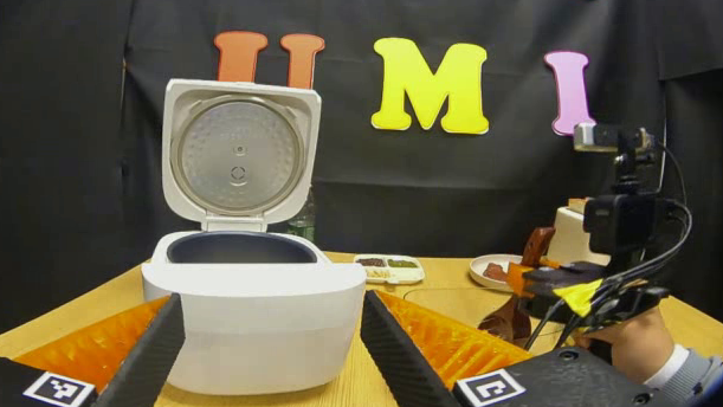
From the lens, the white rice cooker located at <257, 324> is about 0.32 m away.
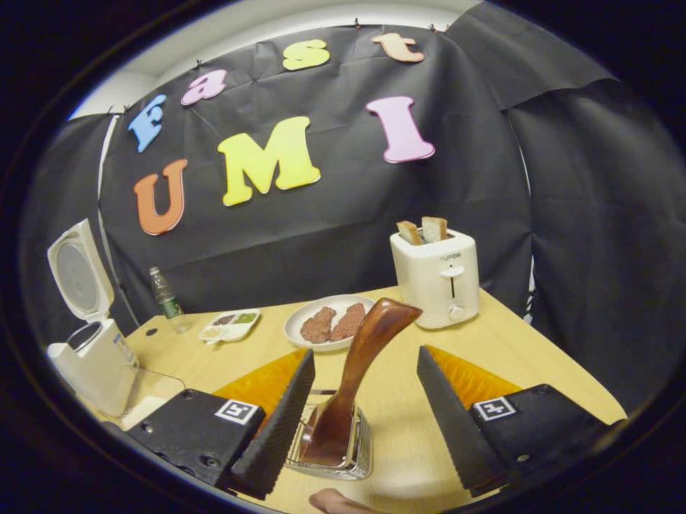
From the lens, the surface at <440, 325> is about 0.39 m away.
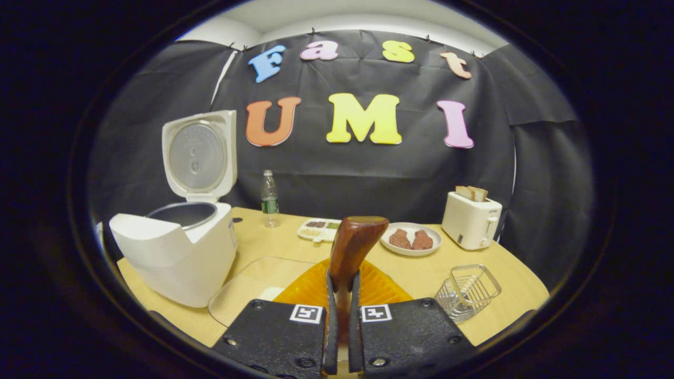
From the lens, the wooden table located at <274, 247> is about 0.46 m away.
